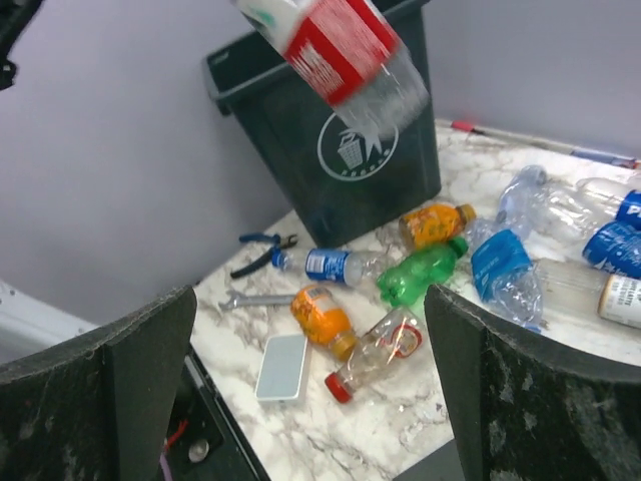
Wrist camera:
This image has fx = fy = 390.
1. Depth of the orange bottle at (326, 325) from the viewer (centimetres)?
55.2 cm
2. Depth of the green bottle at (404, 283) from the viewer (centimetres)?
54.4 cm
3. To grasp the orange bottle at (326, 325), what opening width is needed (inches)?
2.5 in
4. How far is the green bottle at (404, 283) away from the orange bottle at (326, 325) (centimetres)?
12.4 cm
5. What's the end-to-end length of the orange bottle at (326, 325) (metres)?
0.117 m
